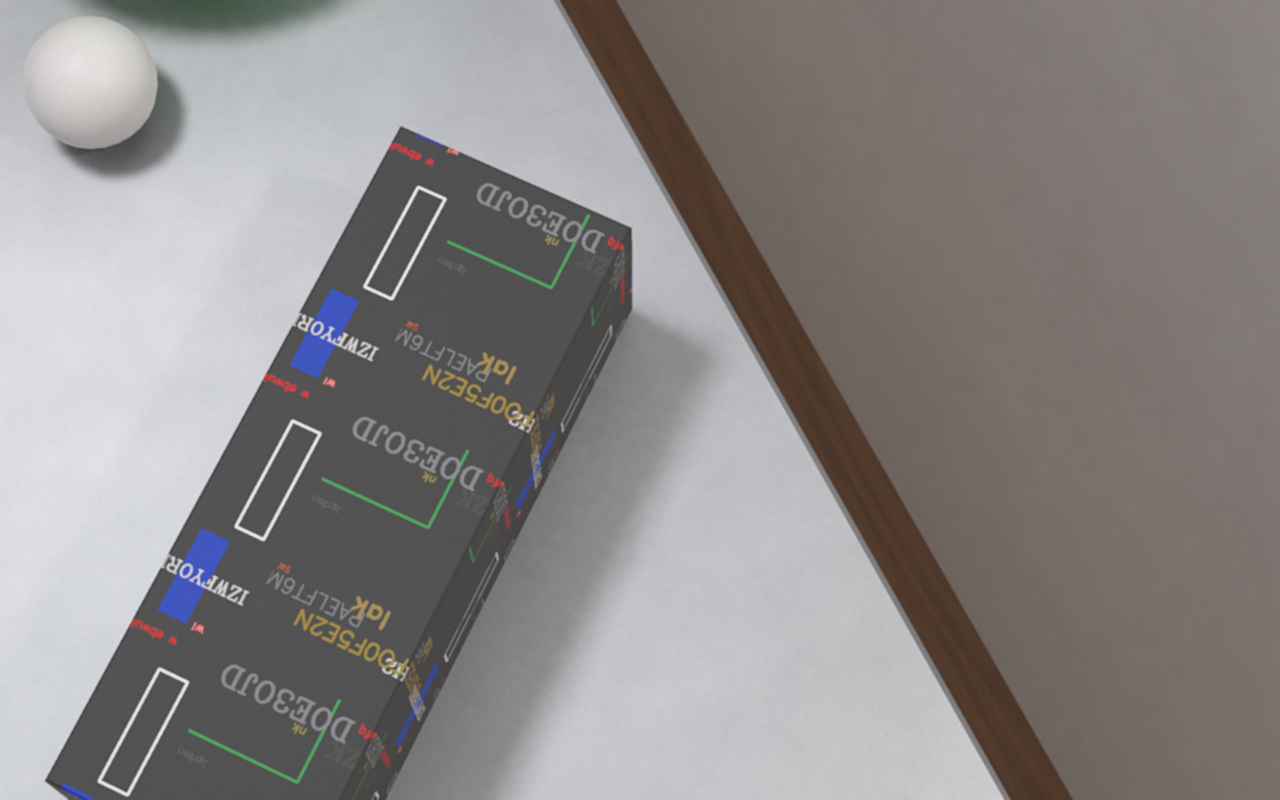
- camera depth of point 565,357: 28.2 in
- the ball at 90,82 depth (from camera): 30.5 in
- point 1133,486 compared to point 820,515, nearer: Point 820,515
